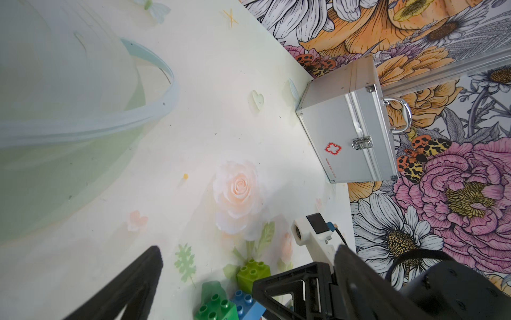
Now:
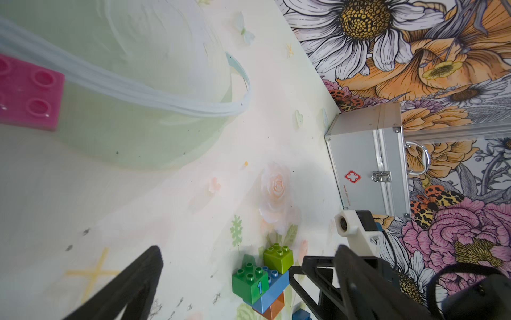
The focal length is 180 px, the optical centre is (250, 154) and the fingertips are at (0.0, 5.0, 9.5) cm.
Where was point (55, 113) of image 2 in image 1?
out of view
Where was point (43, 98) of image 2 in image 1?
out of view
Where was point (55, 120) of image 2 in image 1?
out of view
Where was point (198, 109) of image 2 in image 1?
[82, 130]
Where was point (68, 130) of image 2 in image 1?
out of view
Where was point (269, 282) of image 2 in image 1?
[240, 313]
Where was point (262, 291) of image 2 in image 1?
out of view
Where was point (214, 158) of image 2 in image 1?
[128, 186]
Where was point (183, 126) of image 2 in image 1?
[60, 160]
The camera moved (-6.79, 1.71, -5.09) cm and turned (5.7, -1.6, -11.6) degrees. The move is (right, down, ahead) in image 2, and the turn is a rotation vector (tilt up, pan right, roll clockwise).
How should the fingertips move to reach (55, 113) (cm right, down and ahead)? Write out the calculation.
In image 1: out of view, so can't triangulate
Depth ≈ 10.7 cm
Right of the camera = (x − centre x) × depth / focal length = (55 − 250) × 10.7 / 180 = -11.6 cm
Down from the camera = (y − centre y) × depth / focal length = (113 − 154) × 10.7 / 180 = -2.4 cm
From the fingertips = (right, down, depth) − fingertips = (-11.6, -2.4, 10.7) − (0.0, 5.0, 9.5) = (-11.6, -7.4, 1.2) cm
Is that point where the fingertips would close? no
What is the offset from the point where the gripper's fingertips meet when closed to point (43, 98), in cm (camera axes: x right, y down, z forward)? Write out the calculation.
In image 1: out of view, so can't triangulate
Depth ≈ 10.4 cm
Right of the camera = (x − centre x) × depth / focal length = (43 − 250) × 10.4 / 180 = -12.0 cm
Down from the camera = (y − centre y) × depth / focal length = (98 − 154) × 10.4 / 180 = -3.2 cm
From the fingertips = (right, down, depth) − fingertips = (-12.0, -3.2, 10.4) − (0.0, 5.0, 9.5) = (-12.0, -8.2, 0.9) cm
Is that point where the fingertips would close? no
